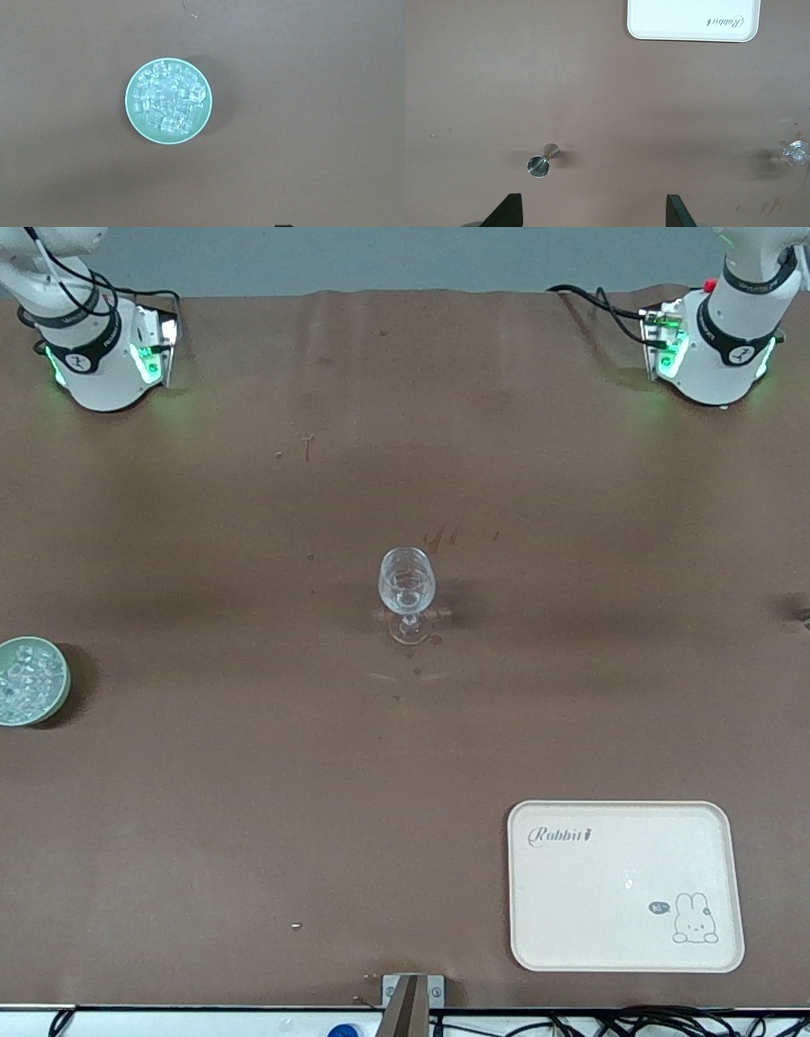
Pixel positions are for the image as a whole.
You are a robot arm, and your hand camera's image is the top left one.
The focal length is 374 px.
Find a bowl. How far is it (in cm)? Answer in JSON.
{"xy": [169, 101], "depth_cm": 59.6}
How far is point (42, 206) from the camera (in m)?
0.66
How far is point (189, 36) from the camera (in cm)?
61.5
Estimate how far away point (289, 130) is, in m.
0.63
